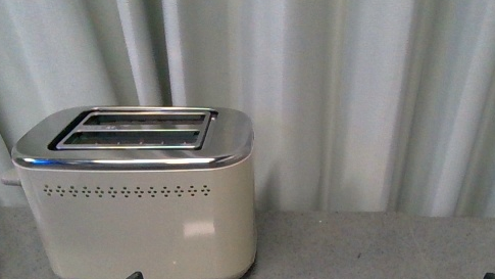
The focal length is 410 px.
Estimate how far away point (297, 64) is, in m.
0.547
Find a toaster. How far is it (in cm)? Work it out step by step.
Position in the image: (144, 189)
Edge pixels: (29, 201), (253, 194)
Size in pixels = √((253 − 29)² + (201 − 194)²) = 224 px
Real size ≈ 23.3 cm
Distance = focal length × real size ÷ size in pixels = 410 × 23.3 ÷ 224 = 42.6 cm
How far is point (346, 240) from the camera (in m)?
0.578
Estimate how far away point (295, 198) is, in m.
0.657
